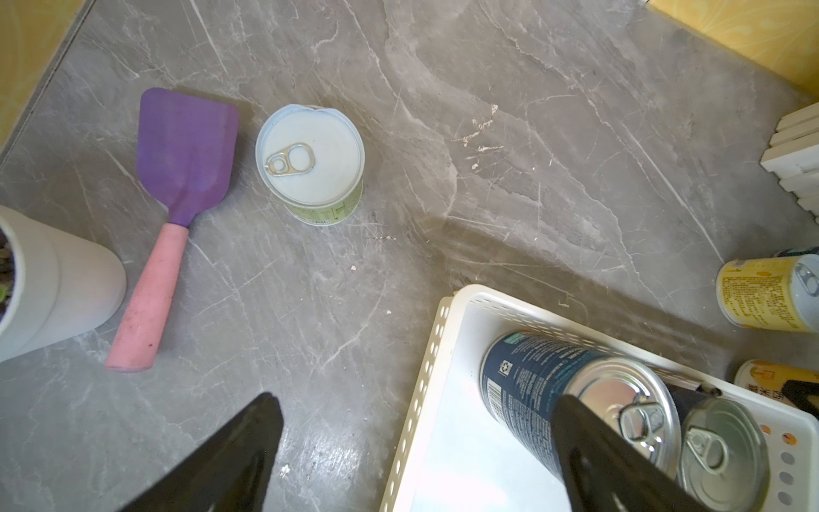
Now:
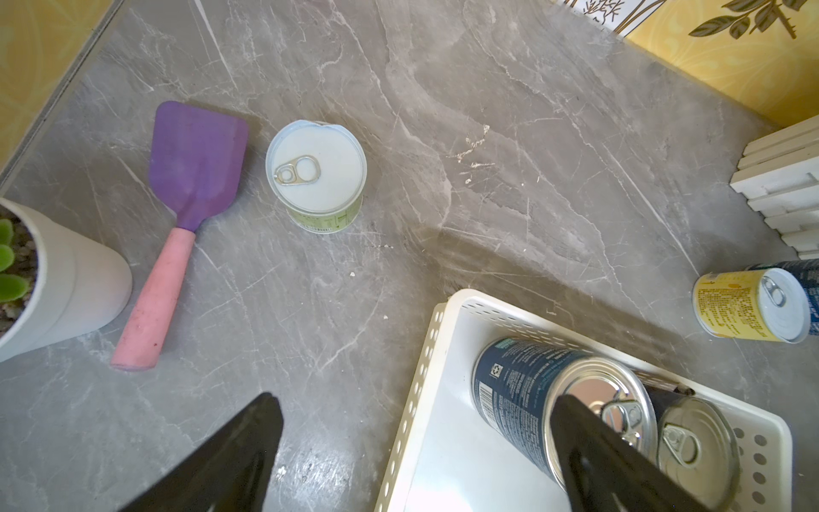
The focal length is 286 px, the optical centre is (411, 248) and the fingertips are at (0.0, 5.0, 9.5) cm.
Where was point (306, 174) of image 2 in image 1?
[299, 163]
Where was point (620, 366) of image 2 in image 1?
[640, 366]
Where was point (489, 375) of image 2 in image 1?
[498, 372]
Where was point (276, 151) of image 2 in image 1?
[267, 139]
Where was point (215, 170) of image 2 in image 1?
[206, 160]
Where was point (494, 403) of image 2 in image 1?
[503, 402]
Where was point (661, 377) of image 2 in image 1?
[683, 375]
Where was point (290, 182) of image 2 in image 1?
[283, 173]
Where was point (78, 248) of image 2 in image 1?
[62, 248]
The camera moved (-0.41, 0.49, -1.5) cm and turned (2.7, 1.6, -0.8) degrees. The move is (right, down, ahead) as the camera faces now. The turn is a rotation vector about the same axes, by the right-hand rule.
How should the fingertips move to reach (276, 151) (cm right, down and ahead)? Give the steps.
In image 1: (267, 139)
Lens distortion: small
With the camera's turn undone = (267, 139) rotated by (-2.7, -1.6, 0.8) degrees = (261, 151)
Shift in x = 261 - 276 = -15 px
Pixels from centre = 261 - 411 = -150 px
Depth = (focal length * move right - pixels from centre * move ahead) / shift = (286 * (-0.41) - (-150) * (-1.5)) / (-15) = (-117.26 - 225) / (-15) = -342.26 / (-15) = 22.8 cm
Right of the camera: about -10.8 cm
Down from the camera: about -7.2 cm
From the fingertips = (right, down, depth) - fingertips = (-10.8, -7.2, 22.8) - (0.0, 5.0, 9.5) = (-10.8, -12.2, 13.3) cm
Between the fingers? no
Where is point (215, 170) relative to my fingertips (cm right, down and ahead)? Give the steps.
In image 1: (206, 160)
Lens distortion: small
With the camera's turn undone = (206, 160) rotated by (-2.7, -1.6, 0.8) degrees = (198, 170)
Shift in x = 198 - 215 = -17 px
Pixels from centre = 198 - 411 = -213 px
Depth = (focal length * move right - pixels from centre * move ahead) / shift = (286 * (-0.41) - (-213) * (-1.5)) / (-17) = (-117.26 - 319.5) / (-17) = -436.76 / (-17) = 25.7 cm
Right of the camera: about -17.7 cm
Down from the camera: about -6.6 cm
From the fingertips = (right, down, depth) - fingertips = (-17.7, -6.6, 25.7) - (0.0, 5.0, 9.5) = (-17.7, -11.6, 16.2) cm
Between the fingers? no
